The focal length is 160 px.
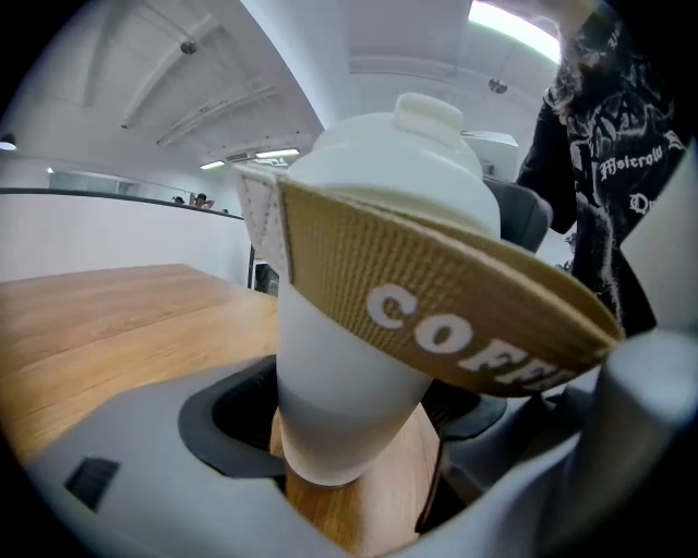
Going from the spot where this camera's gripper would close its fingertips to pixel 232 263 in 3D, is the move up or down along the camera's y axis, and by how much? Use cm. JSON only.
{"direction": "up", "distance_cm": 13.6}

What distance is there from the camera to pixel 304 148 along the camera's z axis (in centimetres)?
355.6

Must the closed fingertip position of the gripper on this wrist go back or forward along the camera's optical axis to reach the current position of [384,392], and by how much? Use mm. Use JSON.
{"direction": "back", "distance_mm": 47}

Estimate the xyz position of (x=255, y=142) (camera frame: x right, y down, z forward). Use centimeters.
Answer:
(-249.6, -361.1, 329.1)

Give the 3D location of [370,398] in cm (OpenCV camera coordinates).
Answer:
(0.9, 5.4, 6.3)

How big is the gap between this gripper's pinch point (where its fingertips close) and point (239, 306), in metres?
0.334

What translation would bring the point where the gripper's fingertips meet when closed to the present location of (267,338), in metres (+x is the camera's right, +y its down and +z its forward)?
(-0.142, 0.047, 0.134)

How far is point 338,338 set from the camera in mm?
61

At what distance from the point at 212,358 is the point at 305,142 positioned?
15.726 feet

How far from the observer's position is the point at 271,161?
11.676 ft

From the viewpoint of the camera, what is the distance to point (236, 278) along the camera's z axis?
879mm

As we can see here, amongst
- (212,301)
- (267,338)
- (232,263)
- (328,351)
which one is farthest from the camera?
(232,263)

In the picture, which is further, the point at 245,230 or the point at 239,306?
the point at 245,230

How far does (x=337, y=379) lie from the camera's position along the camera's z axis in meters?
0.063

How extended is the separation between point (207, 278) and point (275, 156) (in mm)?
4426

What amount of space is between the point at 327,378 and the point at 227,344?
22.2 centimetres

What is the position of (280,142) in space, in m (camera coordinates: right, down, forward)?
(-1.761, -3.477, 3.337)

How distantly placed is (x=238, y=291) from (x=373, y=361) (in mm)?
479

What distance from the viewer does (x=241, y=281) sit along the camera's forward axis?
0.927m

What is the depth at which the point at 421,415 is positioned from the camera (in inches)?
5.68

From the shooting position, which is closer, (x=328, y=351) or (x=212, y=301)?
(x=328, y=351)

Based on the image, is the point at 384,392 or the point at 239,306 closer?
the point at 384,392

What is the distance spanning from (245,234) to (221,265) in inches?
9.32

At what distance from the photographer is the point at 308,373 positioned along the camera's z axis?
67 millimetres

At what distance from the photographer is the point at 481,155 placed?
97.50 inches

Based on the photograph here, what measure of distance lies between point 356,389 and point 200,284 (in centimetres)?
53.8

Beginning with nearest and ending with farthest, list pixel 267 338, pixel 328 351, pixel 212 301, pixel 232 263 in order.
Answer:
1. pixel 328 351
2. pixel 267 338
3. pixel 212 301
4. pixel 232 263
